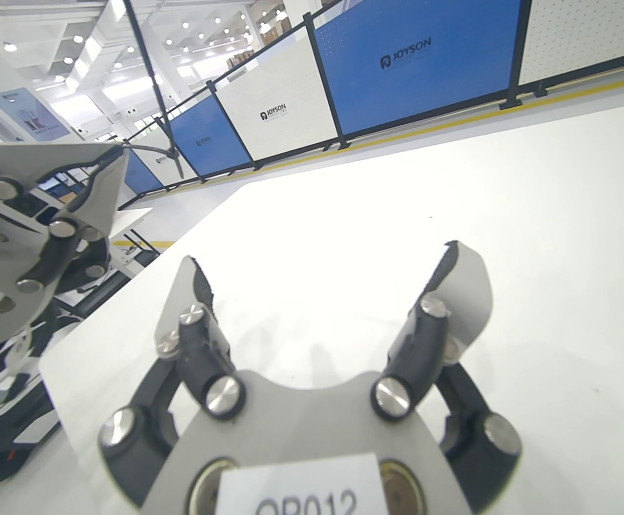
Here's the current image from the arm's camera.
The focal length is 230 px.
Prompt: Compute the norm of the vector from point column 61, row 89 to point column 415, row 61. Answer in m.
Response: 6.95 m

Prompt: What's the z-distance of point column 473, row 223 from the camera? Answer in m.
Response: 0.24 m

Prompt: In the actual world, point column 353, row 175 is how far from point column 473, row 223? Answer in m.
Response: 0.24 m

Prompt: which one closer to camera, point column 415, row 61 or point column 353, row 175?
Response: point column 353, row 175

